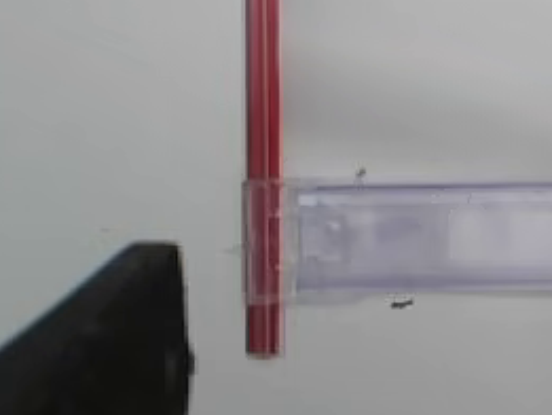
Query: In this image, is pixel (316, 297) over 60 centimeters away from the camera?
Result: no
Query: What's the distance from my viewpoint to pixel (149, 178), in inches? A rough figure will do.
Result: The depth is 13 inches.
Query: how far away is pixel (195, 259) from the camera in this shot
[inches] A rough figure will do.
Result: Roughly 13 inches from the viewpoint.
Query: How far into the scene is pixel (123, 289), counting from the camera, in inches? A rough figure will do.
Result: Pixel (123, 289) sits about 4 inches away.
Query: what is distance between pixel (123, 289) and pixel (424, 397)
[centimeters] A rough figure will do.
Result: Just about 25 centimeters.
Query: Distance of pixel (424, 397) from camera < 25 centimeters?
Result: no
